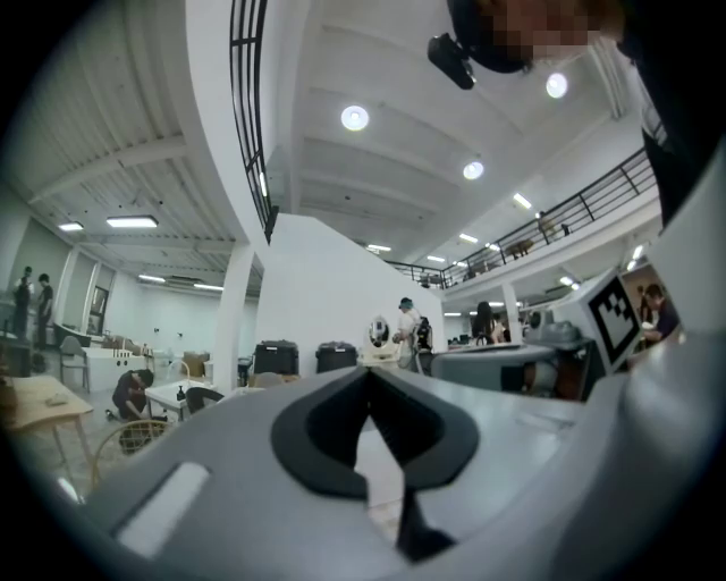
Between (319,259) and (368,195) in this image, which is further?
(368,195)

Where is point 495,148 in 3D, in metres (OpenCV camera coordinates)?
(3.745, -3.899, 3.371)

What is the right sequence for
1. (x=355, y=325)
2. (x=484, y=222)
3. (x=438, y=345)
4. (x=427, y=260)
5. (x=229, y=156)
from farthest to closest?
(x=427, y=260), (x=484, y=222), (x=438, y=345), (x=355, y=325), (x=229, y=156)

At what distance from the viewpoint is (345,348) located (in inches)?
87.27

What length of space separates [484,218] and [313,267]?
716.0 centimetres

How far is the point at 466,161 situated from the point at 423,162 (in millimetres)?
1465

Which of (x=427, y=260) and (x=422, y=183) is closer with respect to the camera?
(x=422, y=183)

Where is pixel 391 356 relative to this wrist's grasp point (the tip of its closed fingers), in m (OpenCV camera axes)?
(0.541, 1.381, 3.083)

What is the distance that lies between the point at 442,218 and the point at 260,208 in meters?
6.775

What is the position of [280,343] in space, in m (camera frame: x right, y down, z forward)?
(-1.130, 0.803, 2.119)

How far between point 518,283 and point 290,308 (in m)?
5.852

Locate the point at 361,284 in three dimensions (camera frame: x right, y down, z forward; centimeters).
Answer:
(-5.6, 0.0, 347.5)

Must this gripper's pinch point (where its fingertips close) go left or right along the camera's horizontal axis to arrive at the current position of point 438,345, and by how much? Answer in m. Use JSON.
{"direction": "right", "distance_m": 1.719}

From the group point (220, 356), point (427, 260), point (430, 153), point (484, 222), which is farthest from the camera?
point (427, 260)

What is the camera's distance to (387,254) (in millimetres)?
9488

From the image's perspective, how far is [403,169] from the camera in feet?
16.262

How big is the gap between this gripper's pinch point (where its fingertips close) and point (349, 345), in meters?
2.353

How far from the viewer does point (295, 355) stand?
2.126 metres

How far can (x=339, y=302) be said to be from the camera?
3208 mm

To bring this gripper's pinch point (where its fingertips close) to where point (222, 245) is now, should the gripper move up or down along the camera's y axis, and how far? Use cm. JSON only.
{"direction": "up", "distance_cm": 69.0}

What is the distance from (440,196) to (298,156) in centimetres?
519.5

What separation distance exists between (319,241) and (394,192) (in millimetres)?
4030

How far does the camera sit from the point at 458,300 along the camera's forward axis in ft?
19.437

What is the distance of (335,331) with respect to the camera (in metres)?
3.020

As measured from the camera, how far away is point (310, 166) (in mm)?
4738

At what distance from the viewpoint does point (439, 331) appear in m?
3.789

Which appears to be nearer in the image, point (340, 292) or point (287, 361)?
point (287, 361)
